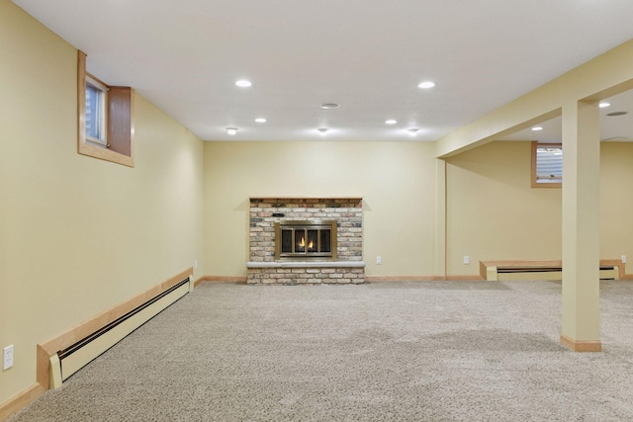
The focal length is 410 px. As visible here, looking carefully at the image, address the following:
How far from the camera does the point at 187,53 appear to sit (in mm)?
3119

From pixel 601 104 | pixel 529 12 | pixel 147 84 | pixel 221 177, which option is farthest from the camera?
pixel 221 177

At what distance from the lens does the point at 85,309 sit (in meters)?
3.20

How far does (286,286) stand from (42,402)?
424cm

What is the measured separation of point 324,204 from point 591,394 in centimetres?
484

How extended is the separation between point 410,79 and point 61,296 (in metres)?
3.28

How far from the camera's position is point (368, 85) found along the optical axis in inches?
153

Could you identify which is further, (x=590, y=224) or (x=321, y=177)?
(x=321, y=177)

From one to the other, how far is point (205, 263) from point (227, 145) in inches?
80.2

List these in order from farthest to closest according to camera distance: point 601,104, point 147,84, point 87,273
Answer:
1. point 601,104
2. point 147,84
3. point 87,273

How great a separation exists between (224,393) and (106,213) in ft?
6.22

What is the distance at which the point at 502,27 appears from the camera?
265 centimetres

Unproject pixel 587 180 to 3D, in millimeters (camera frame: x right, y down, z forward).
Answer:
(2242, -253, 3426)

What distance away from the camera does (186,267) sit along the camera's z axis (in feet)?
19.6

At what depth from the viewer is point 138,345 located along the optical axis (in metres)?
3.65

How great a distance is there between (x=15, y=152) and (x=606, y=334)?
16.6 ft

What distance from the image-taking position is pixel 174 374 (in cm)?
300

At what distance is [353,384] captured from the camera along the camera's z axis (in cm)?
281

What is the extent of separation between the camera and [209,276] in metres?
7.03

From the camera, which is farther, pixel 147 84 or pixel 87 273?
pixel 147 84

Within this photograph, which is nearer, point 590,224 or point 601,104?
point 590,224

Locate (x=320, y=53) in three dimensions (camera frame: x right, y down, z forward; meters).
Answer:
(0.03, -1.18, 3.10)

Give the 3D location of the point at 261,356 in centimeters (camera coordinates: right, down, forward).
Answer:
(-45, 119, 338)
